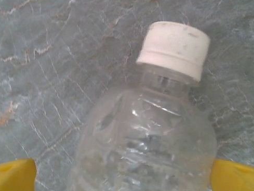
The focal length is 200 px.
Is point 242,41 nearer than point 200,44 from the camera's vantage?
No

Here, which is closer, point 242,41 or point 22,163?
point 22,163

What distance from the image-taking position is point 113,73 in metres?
0.138

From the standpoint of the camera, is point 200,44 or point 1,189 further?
point 200,44

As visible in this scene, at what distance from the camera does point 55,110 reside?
14.9cm

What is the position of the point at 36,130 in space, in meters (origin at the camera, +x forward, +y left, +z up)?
(0.154, 0.069, -0.027)

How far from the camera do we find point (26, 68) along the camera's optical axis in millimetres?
155

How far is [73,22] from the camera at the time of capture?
0.474 feet

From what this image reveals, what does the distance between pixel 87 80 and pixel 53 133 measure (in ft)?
0.159

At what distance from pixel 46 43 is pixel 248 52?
0.135 meters

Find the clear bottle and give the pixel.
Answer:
[148,125]

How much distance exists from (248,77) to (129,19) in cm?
8.2

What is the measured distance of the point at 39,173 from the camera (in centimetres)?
15.4

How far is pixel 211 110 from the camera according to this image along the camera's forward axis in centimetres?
12.3

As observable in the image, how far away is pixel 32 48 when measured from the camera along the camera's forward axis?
0.154 meters

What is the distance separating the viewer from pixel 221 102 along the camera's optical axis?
0.122m

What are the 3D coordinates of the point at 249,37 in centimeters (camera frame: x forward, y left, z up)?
(11.7, -7.1, 3.3)

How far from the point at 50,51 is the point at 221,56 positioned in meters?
0.116
